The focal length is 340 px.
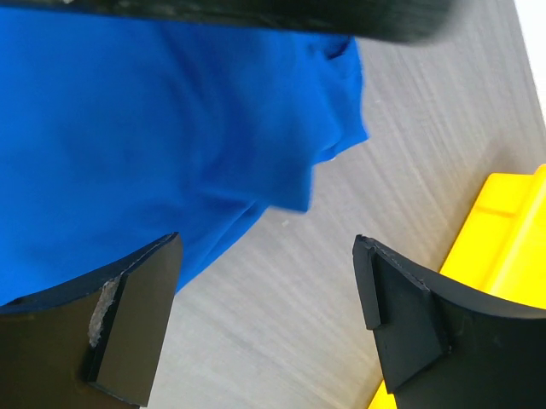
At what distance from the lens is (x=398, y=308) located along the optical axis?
10.4cm

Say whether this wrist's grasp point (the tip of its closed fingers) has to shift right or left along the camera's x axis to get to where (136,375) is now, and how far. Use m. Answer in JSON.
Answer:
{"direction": "left", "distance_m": 0.040}

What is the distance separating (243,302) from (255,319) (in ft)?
0.066

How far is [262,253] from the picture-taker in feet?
0.839

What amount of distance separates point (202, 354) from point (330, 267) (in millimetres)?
125

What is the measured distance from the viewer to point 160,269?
12.2 cm

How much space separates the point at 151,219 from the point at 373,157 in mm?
189

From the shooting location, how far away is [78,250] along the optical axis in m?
0.188

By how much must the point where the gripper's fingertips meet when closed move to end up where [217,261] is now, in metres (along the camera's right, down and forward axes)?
(-0.038, 0.023, 0.090)

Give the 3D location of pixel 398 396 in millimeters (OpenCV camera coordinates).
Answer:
(39, 60, 104)

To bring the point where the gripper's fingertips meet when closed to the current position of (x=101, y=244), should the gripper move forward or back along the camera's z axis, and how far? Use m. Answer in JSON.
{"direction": "forward", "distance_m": 0.044}

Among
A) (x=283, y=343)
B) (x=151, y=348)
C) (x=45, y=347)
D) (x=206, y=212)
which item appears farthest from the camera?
(x=283, y=343)

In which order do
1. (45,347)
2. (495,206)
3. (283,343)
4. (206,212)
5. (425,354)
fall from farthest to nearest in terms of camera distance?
(495,206)
(283,343)
(206,212)
(425,354)
(45,347)

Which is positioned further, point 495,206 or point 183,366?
point 495,206

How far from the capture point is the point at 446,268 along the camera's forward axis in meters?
0.355

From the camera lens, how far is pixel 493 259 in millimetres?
315

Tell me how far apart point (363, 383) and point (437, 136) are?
10.31 inches

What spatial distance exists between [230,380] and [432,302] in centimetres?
23.0

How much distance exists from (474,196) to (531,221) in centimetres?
6.8

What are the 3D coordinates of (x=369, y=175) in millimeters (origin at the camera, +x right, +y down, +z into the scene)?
(83, -25, 291)

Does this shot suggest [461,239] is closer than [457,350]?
No

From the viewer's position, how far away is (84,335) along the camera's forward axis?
75mm

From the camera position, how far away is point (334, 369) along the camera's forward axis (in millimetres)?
321

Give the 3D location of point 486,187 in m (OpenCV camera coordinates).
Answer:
(0.234, -0.019, 0.365)

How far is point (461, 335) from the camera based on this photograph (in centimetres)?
6.9

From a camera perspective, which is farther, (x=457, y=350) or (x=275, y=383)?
(x=275, y=383)

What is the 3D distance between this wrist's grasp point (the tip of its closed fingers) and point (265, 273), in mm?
117
